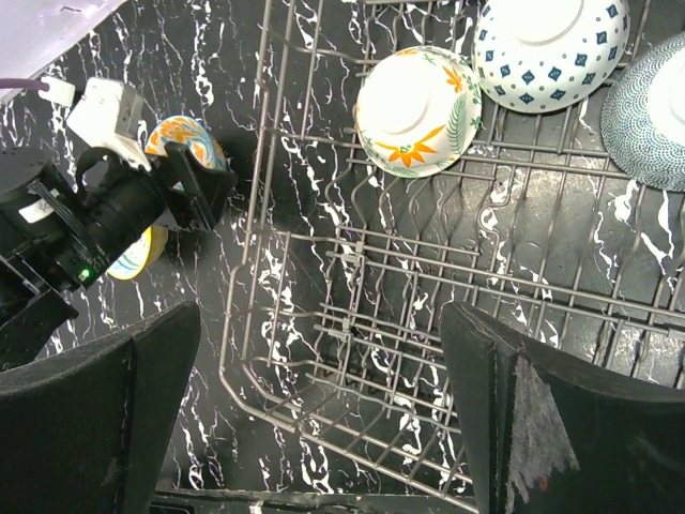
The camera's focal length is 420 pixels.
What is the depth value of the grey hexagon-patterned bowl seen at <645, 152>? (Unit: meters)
0.294
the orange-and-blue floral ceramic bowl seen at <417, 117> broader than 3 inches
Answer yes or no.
yes
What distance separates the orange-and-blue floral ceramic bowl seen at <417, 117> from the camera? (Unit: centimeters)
34.5
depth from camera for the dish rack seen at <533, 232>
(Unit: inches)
14.6
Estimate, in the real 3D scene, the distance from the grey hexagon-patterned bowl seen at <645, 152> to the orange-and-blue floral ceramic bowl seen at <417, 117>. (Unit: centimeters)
16.6
